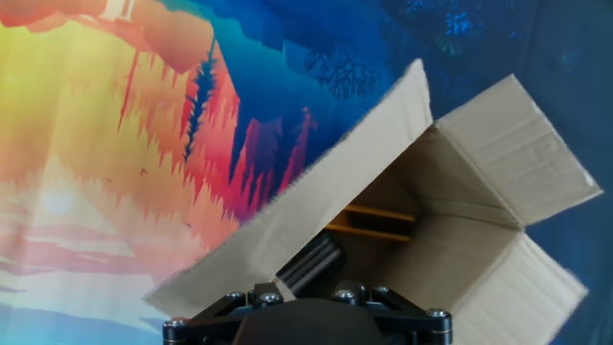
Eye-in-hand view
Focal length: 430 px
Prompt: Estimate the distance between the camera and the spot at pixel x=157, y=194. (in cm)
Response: The estimated depth of the spot at pixel x=157, y=194 from the camera is 37.6 centimetres.

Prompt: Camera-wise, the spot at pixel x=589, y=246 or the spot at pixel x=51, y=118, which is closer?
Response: Out of the spot at pixel x=589, y=246 and the spot at pixel x=51, y=118, closest to the camera is the spot at pixel x=51, y=118.

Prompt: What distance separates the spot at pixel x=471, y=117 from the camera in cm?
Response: Along the camera's viewing axis, the spot at pixel x=471, y=117 is 28.8 centimetres out.

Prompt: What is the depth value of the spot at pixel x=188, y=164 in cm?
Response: In this image, the depth of the spot at pixel x=188, y=164 is roughly 38.2 centimetres.

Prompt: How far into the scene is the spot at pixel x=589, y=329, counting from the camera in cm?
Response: Looking through the camera, the spot at pixel x=589, y=329 is about 52.9 centimetres away.

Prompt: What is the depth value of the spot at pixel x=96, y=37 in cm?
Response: The spot at pixel x=96, y=37 is at a depth of 35.6 centimetres.

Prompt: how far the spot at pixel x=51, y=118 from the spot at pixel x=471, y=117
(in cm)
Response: Going straight from the spot at pixel x=51, y=118 to the spot at pixel x=471, y=117 covers 32.1 centimetres.

